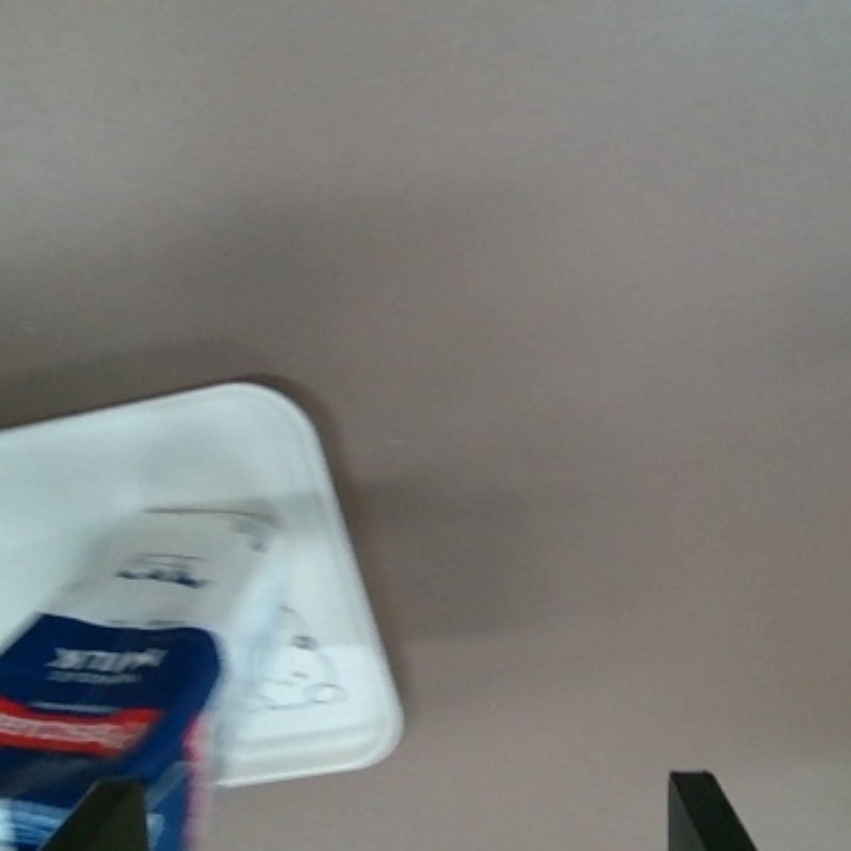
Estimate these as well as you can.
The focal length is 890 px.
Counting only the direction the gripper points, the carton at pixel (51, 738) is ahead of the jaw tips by 100mm.
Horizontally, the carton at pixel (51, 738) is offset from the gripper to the left.
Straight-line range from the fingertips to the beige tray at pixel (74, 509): 320mm.
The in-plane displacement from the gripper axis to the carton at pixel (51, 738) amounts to 114mm to the left and 34mm down.
